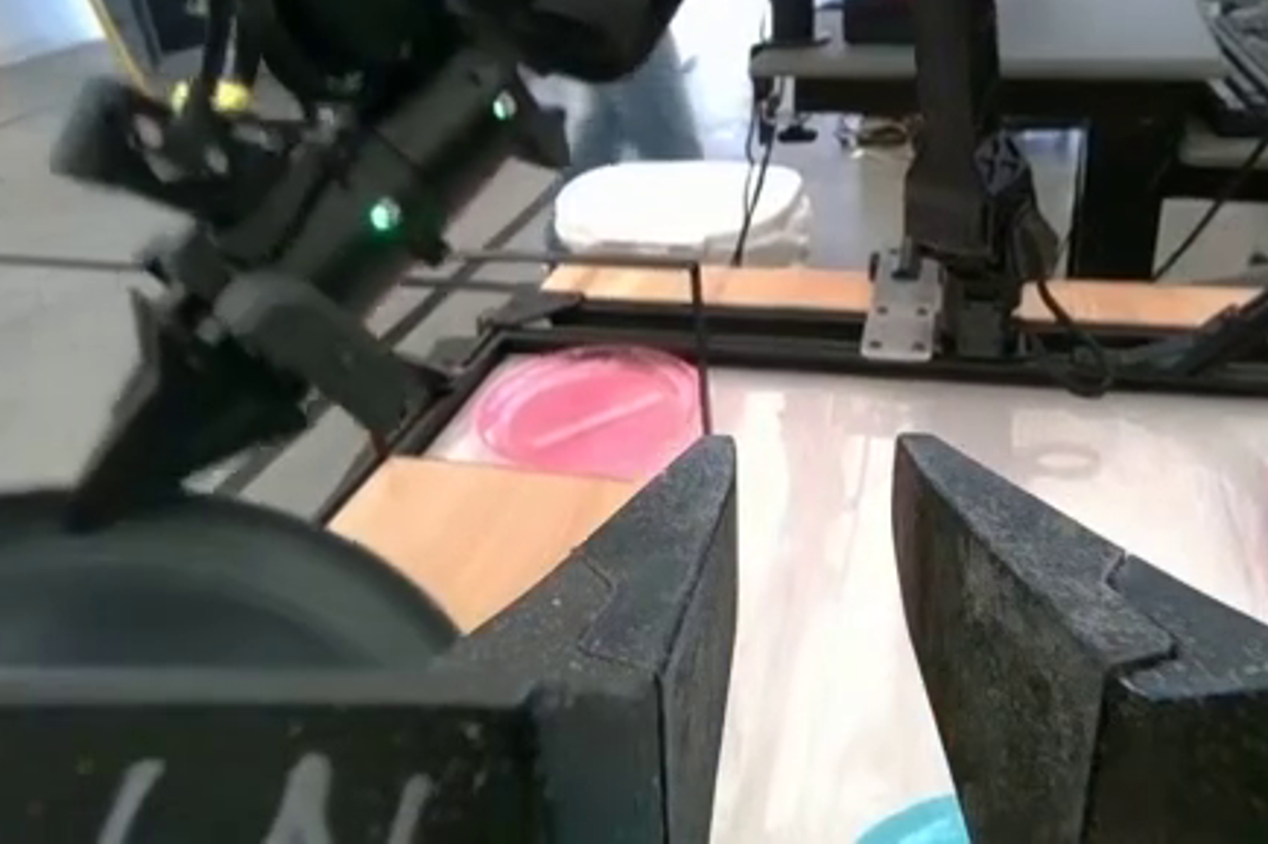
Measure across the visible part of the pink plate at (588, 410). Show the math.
Real size ≈ 15.8 cm
Edge pixels: (474, 414), (696, 414)
Apparent size = 696 − 474 = 222 px
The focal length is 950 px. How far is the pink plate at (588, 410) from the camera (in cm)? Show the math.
Distance = focal length × real size ÷ apparent size = 950 × 15.8 ÷ 222 = 67.6 cm
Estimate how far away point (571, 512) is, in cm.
51.2
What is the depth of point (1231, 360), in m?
0.652
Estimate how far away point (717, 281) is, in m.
0.827
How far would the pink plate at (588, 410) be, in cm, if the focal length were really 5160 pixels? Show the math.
Distance = focal length × real size ÷ apparent size = 5160 × 15.8 ÷ 222 = 367.2 cm
